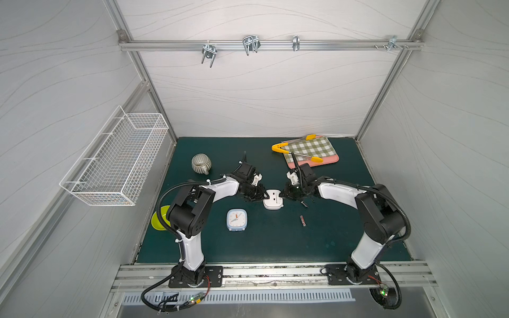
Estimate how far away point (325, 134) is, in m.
1.263
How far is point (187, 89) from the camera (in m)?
1.014
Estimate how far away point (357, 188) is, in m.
0.565
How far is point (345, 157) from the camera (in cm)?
115.0
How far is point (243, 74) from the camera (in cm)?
94.3
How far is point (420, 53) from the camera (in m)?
0.815
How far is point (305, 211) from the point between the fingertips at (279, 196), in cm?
14.6
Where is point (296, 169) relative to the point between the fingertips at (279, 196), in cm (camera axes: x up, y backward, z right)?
13.8, 14.5, 5.5
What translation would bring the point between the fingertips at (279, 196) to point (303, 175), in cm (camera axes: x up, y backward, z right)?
11.7, 16.2, 7.8
